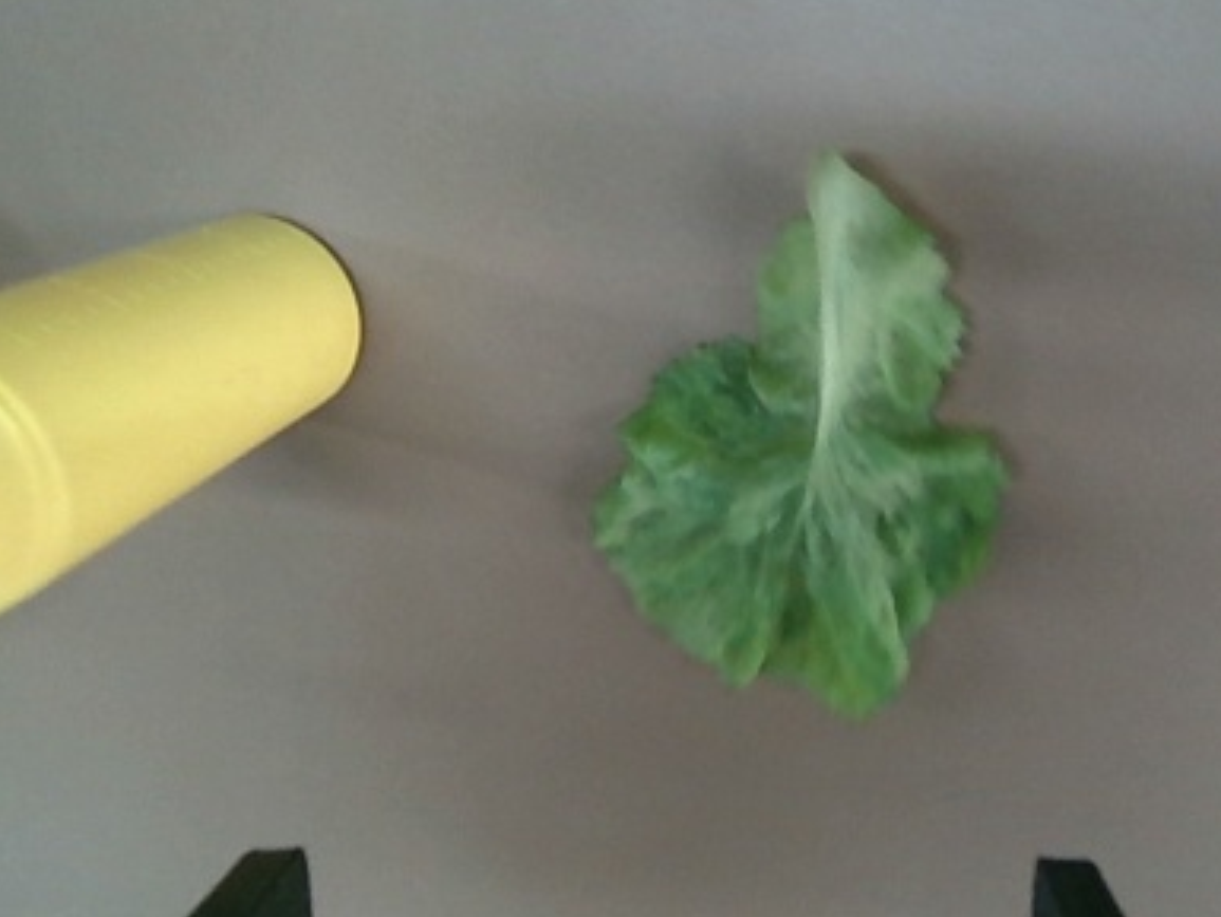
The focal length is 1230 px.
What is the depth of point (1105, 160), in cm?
33.5
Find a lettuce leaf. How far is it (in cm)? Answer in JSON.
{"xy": [791, 521], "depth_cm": 37.2}
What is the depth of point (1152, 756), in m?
0.396
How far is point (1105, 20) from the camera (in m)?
0.322
